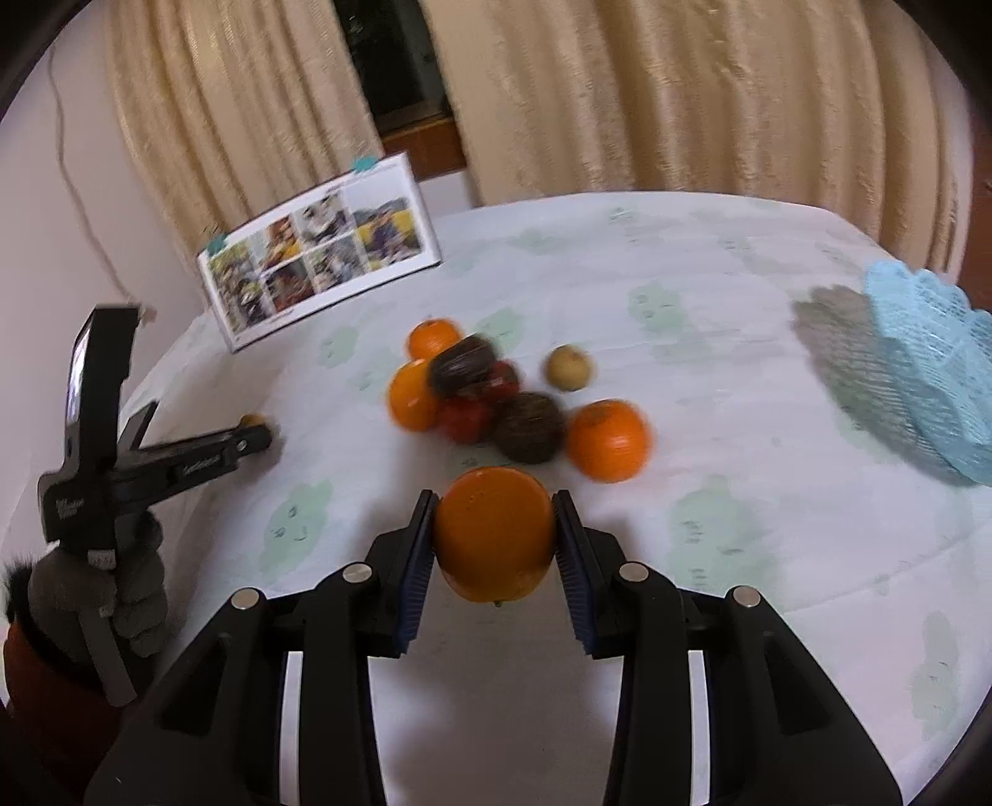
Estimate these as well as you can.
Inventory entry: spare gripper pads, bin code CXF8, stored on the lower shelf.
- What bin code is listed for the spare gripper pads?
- CXF8
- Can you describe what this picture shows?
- Two black grippers are over a table with a pale patterned cloth, a group of orange, red and dark brown fruits, a card of photos and a light blue basket, with beige curtains behind.
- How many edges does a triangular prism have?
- Nine
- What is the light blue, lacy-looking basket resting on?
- The cloth-covered table
- nearer the camera? the orange located at (x=493, y=540) or the small tan fruit located at (x=568, y=367)
- The orange.
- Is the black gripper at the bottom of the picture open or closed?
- Partly closed, gripping a round fruit
- Is the small tan fruit located at (x=568, y=367) more than 0.58 in in width? Reply YES or NO.
- YES.
